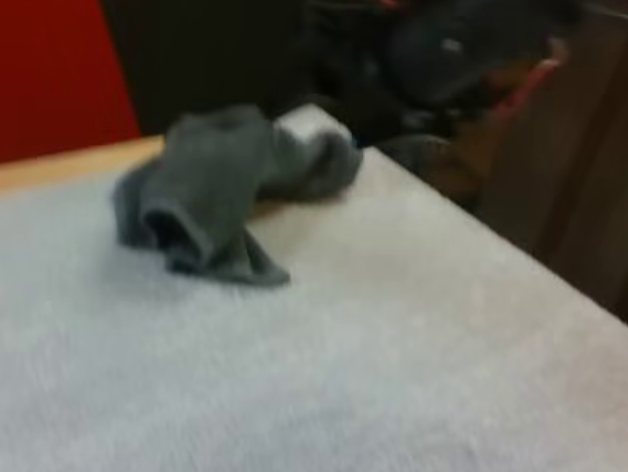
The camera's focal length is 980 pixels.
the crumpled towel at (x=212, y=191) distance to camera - 47.5 cm
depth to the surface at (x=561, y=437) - 44.7 cm
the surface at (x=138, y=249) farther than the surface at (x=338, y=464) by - 8.9 cm
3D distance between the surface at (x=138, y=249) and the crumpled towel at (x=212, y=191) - 5.3 cm
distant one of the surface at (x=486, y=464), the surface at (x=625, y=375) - The surface at (x=625, y=375)
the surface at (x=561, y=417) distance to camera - 45.8 cm
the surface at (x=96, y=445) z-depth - 38.8 cm
